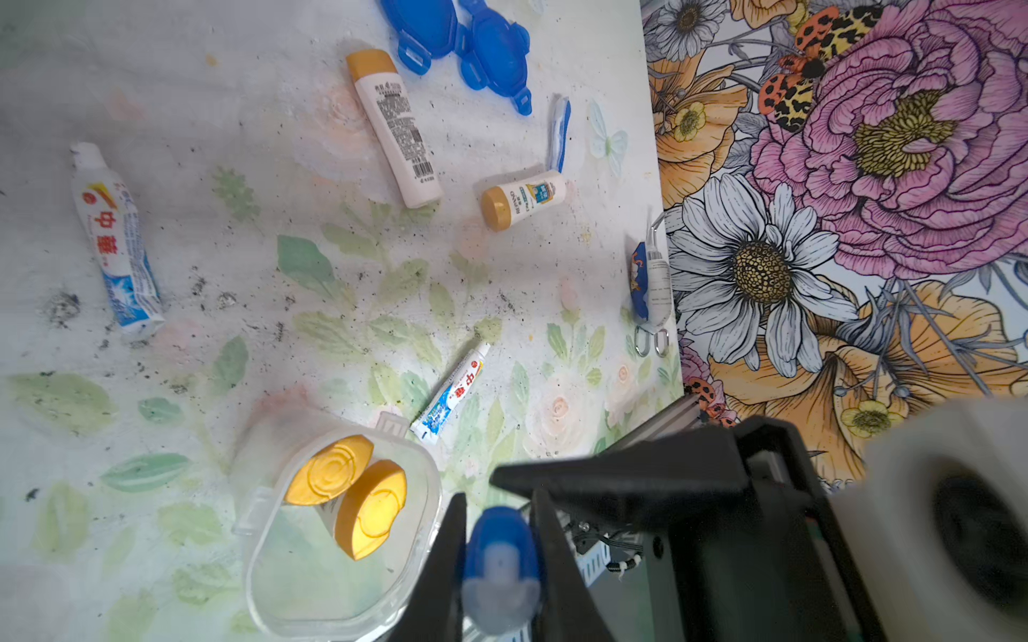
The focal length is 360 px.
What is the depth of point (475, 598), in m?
0.062
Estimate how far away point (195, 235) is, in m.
0.230
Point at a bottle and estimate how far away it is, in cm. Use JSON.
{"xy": [372, 70], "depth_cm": 29.2}
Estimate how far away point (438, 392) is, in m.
0.337
